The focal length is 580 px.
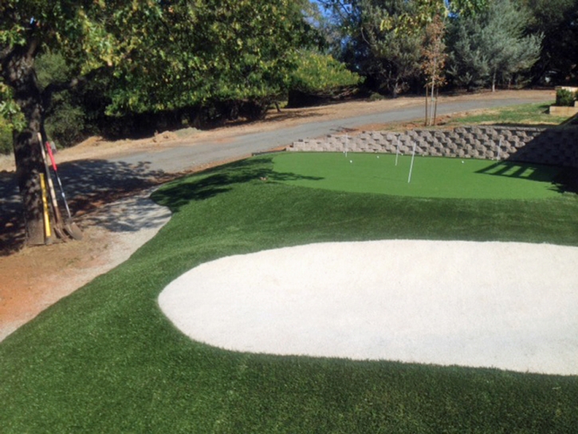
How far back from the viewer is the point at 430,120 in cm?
2762

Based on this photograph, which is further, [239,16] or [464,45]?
[464,45]

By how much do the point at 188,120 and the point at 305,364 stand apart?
31125mm

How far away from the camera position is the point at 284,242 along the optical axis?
10.1 metres

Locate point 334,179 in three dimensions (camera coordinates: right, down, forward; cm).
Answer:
(111, -91, 1430)

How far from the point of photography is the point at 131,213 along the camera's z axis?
15.3 meters

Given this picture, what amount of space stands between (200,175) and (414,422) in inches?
575

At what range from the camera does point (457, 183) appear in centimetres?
1341

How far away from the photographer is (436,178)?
46.0 ft

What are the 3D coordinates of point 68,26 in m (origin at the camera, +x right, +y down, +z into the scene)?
(-3.27, -2.83, 8.68)

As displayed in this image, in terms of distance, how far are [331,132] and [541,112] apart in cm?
960

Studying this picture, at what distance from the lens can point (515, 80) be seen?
42.6 meters

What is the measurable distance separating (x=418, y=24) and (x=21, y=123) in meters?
7.58

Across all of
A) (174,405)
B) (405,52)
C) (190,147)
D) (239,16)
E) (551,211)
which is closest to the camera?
(174,405)

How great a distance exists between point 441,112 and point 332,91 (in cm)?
1284

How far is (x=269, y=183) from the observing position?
47.5 feet

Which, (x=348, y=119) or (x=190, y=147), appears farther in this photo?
(x=348, y=119)

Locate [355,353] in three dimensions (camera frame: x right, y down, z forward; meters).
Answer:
(0.69, 1.42, 6.04)

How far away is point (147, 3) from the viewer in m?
9.70

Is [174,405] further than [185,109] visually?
No

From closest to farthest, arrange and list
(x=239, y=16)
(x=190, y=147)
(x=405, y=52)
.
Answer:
1. (x=239, y=16)
2. (x=190, y=147)
3. (x=405, y=52)

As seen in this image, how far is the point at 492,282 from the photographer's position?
7.89 meters

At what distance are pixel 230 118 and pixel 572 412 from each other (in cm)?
3330
